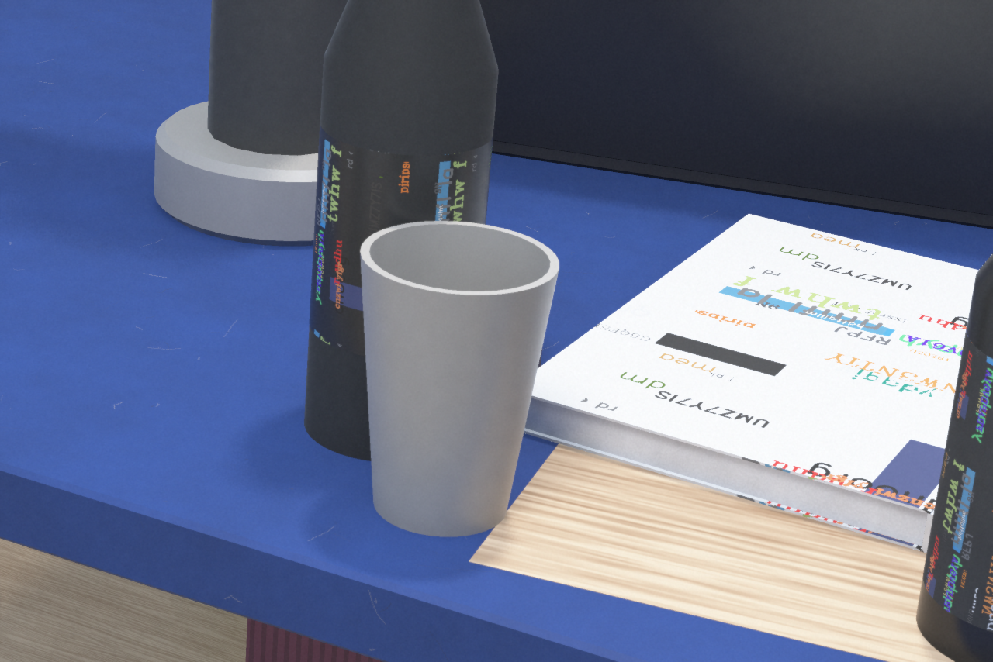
Find which of the laptop at (759, 96) and the cup at (451, 367) lies farther from the camera. -> The laptop is further.
So how far away from us is the surface at (207, 77) in this picture? -> Somewhere near 1213 millimetres.
How far from the camera would you say the book at (777, 377) is? -> 871 millimetres, roughly.
farther from camera: the surface at (613, 121) or the surface at (502, 379)? -> The farther one is the surface at (613, 121).
How much distance separates the camera from the surface at (800, 301)? -> 944 millimetres from the camera.
How far is the surface at (721, 87) from me, looking through this camera? -> 1082 millimetres.
